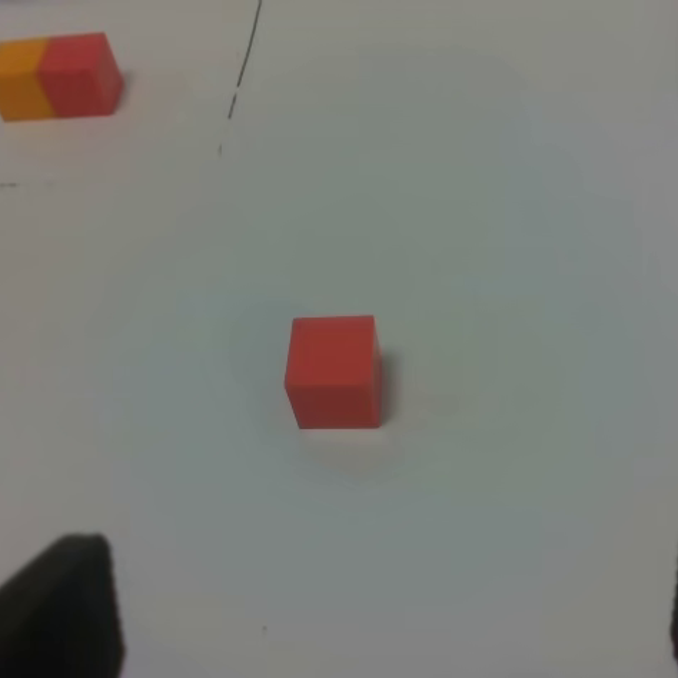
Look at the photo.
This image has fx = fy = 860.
The red block at x=335, y=358 within 11 cm of the fingers' ends? Reply YES or NO. NO
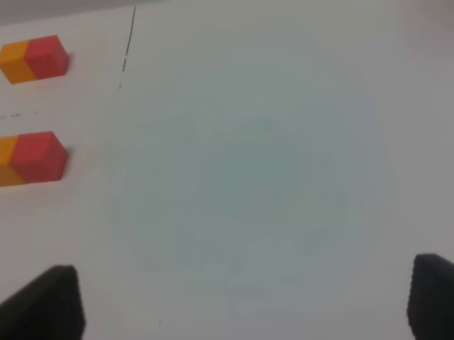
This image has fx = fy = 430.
The red block at x=40, y=156 within 50 cm of the fingers' ends? Reply YES or NO. YES
